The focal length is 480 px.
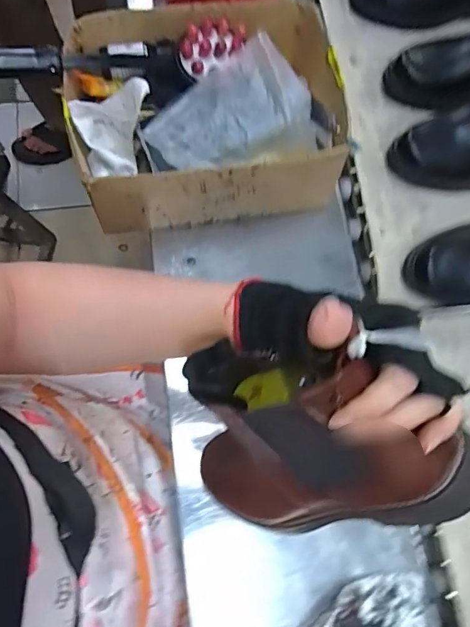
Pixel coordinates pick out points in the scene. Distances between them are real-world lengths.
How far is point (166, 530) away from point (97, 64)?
18.29 inches

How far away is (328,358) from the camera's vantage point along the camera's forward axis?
0.239 m

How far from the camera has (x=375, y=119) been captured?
0.688m

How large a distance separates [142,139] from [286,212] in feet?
0.592

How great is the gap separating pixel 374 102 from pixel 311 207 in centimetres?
21.7

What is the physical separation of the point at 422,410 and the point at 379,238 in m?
0.397

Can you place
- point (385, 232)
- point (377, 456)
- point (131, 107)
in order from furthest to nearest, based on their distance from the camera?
point (385, 232)
point (131, 107)
point (377, 456)

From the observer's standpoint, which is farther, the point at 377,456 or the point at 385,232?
the point at 385,232

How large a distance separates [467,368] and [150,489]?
379 millimetres

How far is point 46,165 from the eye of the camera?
142.8 cm

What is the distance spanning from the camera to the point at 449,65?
0.652 m

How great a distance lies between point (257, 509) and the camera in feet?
1.261

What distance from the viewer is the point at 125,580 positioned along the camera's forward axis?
348mm

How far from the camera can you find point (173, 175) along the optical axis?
47.1cm

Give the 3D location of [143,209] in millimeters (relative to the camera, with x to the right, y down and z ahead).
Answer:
(-98, -106, 511)

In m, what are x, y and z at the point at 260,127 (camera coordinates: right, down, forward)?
(0.023, -0.184, 0.514)

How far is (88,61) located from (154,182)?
0.142 meters

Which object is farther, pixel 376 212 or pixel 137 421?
pixel 376 212

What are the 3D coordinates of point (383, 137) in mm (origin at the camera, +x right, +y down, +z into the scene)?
(191, -225, 674)

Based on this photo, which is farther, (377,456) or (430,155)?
(430,155)

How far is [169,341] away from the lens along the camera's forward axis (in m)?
0.324

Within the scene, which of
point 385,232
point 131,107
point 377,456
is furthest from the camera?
point 385,232

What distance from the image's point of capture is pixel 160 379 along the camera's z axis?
0.539 metres
